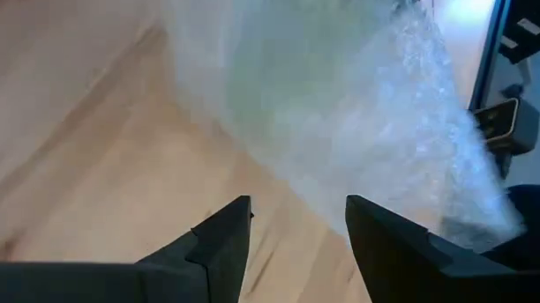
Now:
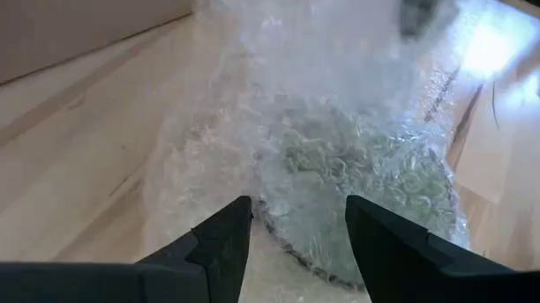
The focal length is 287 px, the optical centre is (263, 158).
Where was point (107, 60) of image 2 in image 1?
out of view
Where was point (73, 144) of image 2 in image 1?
[33, 36]
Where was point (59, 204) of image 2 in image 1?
[34, 93]
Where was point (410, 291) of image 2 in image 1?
on the gripper
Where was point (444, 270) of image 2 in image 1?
on the gripper
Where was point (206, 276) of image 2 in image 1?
on the gripper
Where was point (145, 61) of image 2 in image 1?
out of view
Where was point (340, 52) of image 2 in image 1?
out of view
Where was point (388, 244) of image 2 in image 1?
on the gripper
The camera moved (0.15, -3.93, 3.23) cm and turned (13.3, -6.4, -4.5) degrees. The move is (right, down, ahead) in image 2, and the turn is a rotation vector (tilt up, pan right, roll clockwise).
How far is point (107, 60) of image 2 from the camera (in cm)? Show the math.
Match in image 1: out of view, so can't triangulate
Estimated depth ≈ 24.8 cm
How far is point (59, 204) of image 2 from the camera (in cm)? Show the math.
Match in image 1: (34, 93)
Lens distortion: small
Without the rotation = (34, 93) rotated by (-13.3, 6.4, 4.5) degrees = (91, 148)
Disparity in y = 148 − 204 = -56 px
Pixels from centre = 148 − 158 = -10 px
Depth = (focal length × move down − pixels from centre × move ahead) / disparity = (287 × (-3.93) − (-10) × 3.23) / (-56) = (-1127.91 − (-32.3)) / (-56) = -1095.61 / (-56) = 19.6 cm
